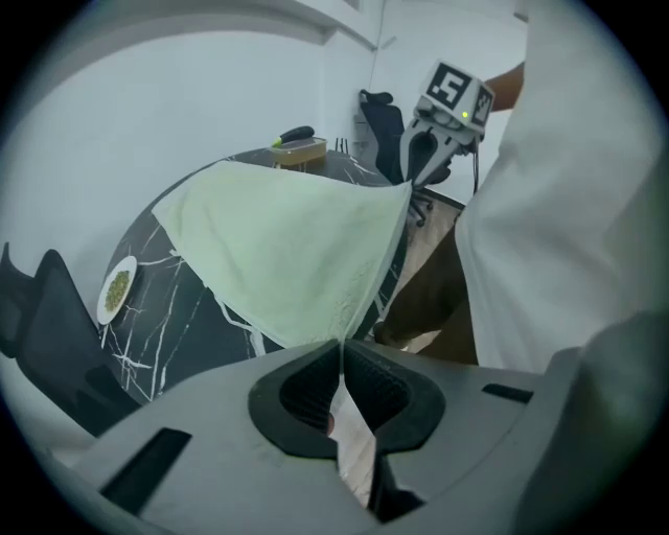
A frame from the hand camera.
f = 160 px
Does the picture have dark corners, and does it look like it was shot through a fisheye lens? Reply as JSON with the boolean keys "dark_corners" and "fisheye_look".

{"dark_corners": true, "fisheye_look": true}

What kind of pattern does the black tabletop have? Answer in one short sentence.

It has a marble-like pattern of white veins.

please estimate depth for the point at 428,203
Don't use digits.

One thousand five hundred eighteen millimetres.

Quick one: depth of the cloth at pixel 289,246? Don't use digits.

Two hundred ten millimetres.

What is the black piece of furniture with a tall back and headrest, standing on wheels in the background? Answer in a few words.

An office chair

